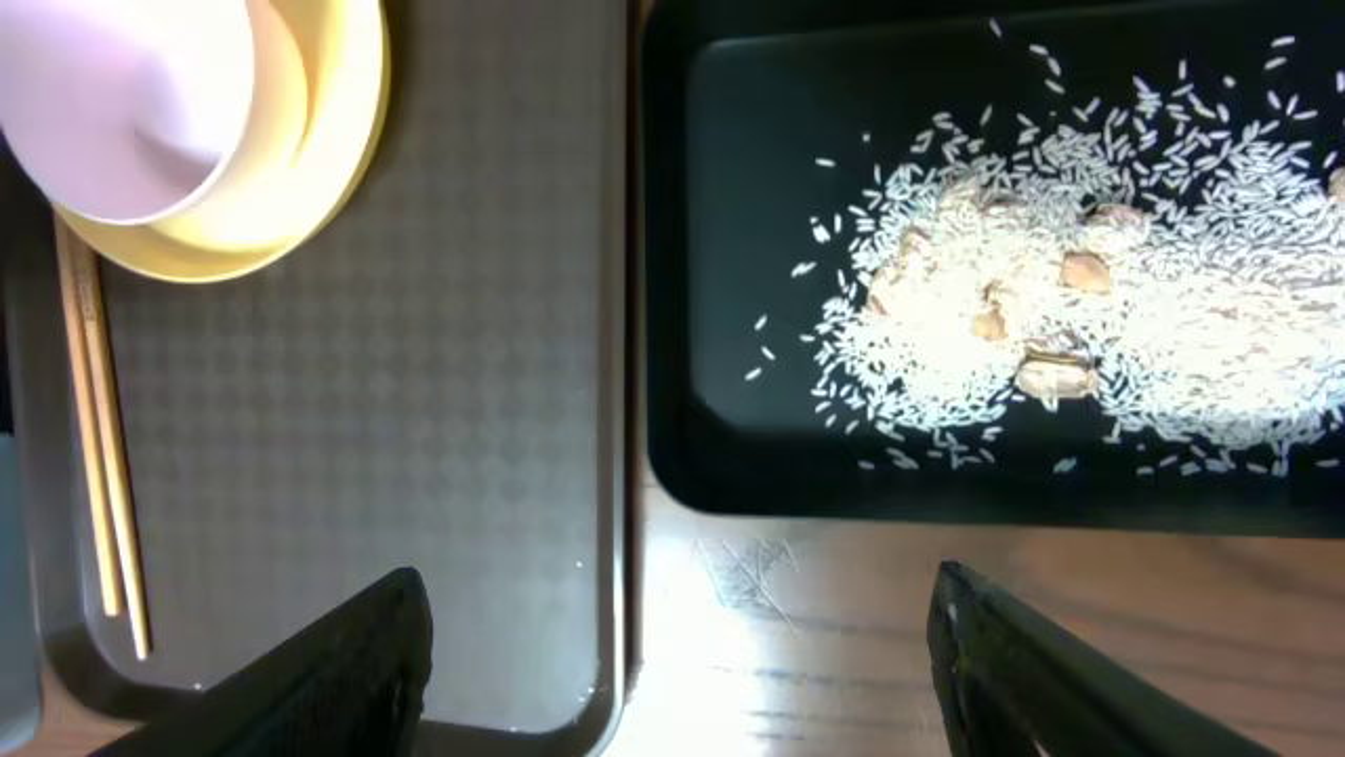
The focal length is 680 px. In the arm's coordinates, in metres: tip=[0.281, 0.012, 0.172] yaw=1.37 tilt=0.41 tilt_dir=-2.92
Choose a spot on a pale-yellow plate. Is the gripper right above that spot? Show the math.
Pale-yellow plate: pixel (328, 181)
Where the gripper would land: (748, 439)
Offset right in the image ~ -0.181 m
Offset up in the image ~ 0.107 m
Image right, in the arm's axes = (cos(yaw), sin(yaw)) = (cos(1.37), sin(1.37)) = (0.199, 0.980)
Image up, in the arm's axes = (-sin(yaw), cos(yaw)) = (-0.980, 0.199)
Move = offset right * image right + offset up * image up = -0.181 * (0.199, 0.980) + 0.107 * (-0.980, 0.199) = (-0.141, -0.156) m
New position = tip + move = (0.281, 0.012) + (-0.141, -0.156) = (0.140, -0.144) m
Length of the move = sqrt((-0.141)**2 + (-0.156)**2) = 0.210 m
Lined up (within 0.02 m)? 0.210 >= 0.02, so no
